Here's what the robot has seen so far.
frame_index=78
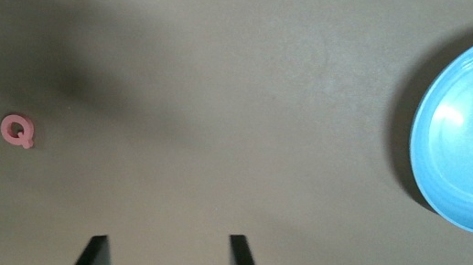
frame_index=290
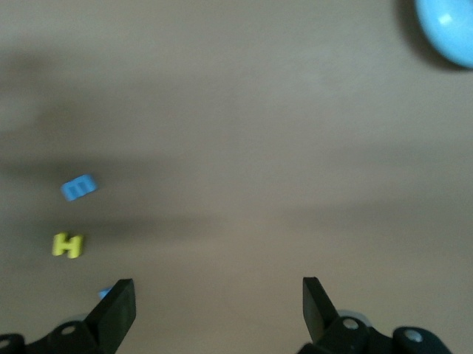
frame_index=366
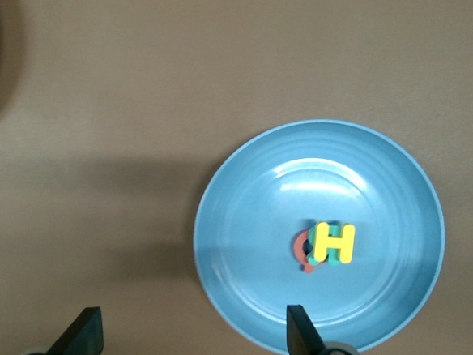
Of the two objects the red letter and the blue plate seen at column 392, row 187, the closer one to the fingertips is the red letter.
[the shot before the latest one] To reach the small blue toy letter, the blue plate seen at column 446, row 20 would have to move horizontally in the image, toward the left.
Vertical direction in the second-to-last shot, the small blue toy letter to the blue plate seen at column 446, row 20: up.
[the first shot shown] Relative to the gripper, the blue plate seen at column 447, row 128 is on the right.
